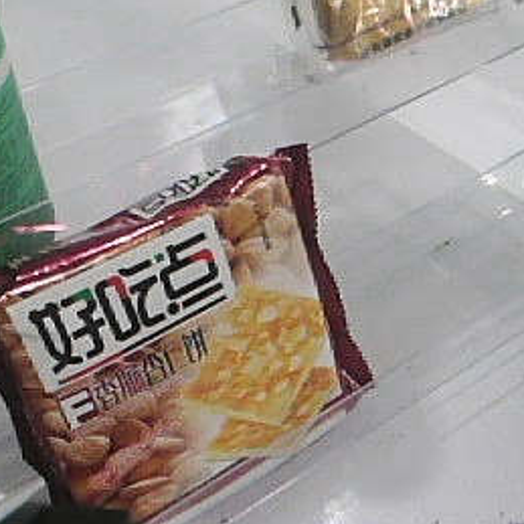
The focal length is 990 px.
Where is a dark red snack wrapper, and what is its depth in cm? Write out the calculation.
Position in the image: (164, 353)
Opposite edges: (15, 426), (330, 273)
Apparent size = √((330 - 15)² + (426 - 273)²) = 350 px
Actual size ≈ 13.5 cm
Depth = focal length × actual size / apparent size = 990 × 13.5 / 350 = 38.2 cm
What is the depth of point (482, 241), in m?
0.530
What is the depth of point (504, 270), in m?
0.515
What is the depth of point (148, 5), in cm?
73.1
